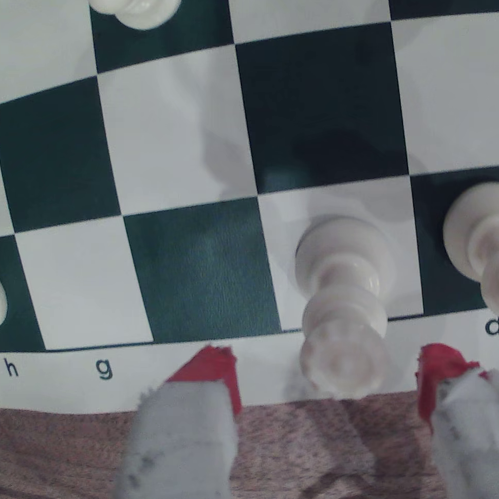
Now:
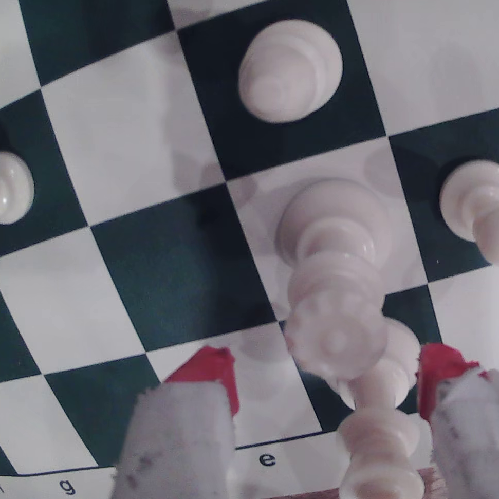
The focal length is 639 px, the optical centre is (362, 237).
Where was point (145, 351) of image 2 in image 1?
[252, 194]
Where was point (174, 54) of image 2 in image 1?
out of view
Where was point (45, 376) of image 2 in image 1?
[121, 217]
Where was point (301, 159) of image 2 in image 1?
[459, 18]
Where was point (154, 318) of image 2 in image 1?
[274, 157]
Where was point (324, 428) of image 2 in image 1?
[421, 308]
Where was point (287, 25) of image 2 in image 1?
out of view
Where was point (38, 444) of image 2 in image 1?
[83, 306]
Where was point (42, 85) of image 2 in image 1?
out of view
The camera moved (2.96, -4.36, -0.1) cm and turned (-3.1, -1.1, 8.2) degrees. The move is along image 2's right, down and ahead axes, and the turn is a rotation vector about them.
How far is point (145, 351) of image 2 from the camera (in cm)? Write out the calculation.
In image 1: (252, 194)
Lens distortion: too large to triangulate
Depth by eye ≈ 15.0 cm
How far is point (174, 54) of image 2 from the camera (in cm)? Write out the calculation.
In image 1: out of view, so can't triangulate
Depth by eye ≈ 12.5 cm
